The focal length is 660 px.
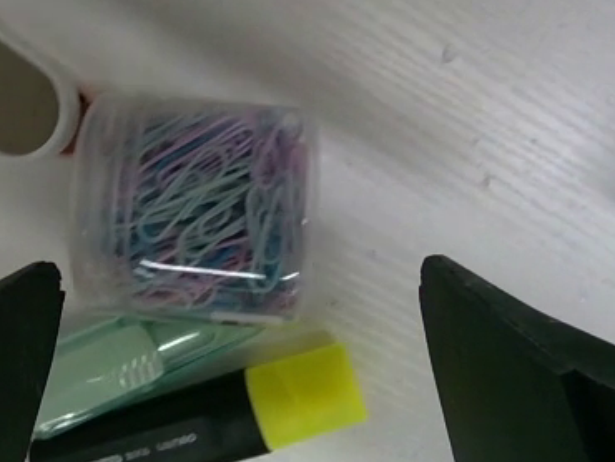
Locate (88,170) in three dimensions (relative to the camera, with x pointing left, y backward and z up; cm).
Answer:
(5.0, -14.8, 1.4)

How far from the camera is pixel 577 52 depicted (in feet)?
0.667

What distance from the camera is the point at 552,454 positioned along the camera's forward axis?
8.5cm

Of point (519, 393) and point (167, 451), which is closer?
point (519, 393)

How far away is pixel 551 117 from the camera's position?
20.6cm

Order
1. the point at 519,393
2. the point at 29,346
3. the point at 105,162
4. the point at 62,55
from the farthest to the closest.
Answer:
the point at 62,55
the point at 105,162
the point at 29,346
the point at 519,393

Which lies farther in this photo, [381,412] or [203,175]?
[381,412]

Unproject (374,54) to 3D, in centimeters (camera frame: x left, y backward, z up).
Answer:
(-2.0, -19.8, 5.4)

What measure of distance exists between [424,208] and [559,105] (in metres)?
0.052

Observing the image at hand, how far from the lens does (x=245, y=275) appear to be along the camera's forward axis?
159mm

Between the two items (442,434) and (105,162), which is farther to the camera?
(442,434)

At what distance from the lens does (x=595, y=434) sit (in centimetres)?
7.4

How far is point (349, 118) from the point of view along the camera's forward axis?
201 mm

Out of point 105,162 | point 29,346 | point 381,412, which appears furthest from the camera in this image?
point 381,412

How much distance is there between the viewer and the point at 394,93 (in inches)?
7.90

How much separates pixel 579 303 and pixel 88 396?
0.514 ft

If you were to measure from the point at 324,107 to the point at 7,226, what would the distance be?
10.4 centimetres

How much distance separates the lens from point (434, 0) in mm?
197

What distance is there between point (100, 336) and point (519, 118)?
0.144 m

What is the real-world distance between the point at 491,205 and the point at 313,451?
0.321 feet

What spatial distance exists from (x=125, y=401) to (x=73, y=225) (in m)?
0.075

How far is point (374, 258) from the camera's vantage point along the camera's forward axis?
0.687 feet

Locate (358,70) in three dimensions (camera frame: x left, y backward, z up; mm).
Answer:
(-15, -198, 49)
